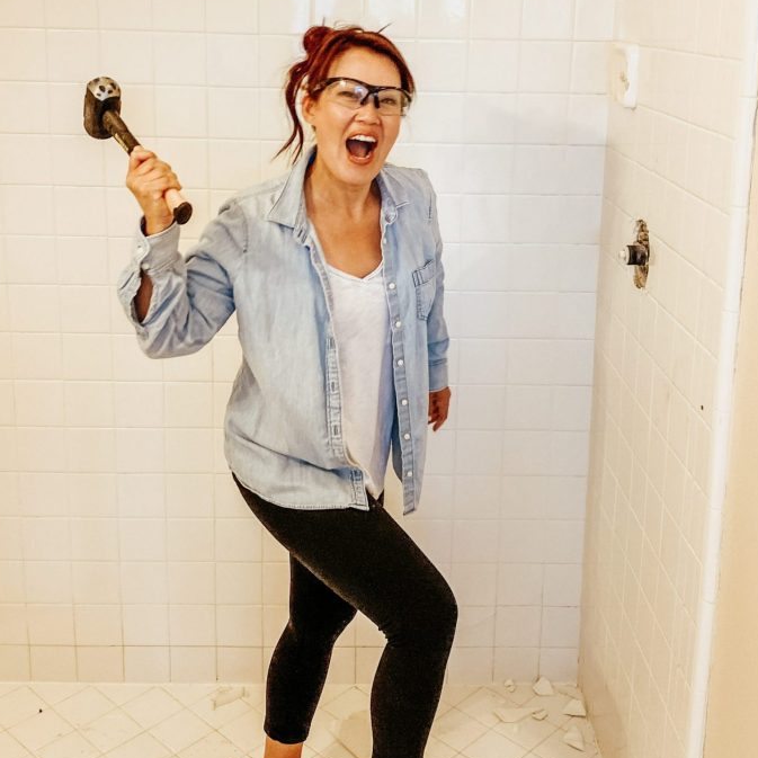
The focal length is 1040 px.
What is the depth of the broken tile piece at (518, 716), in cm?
231.4
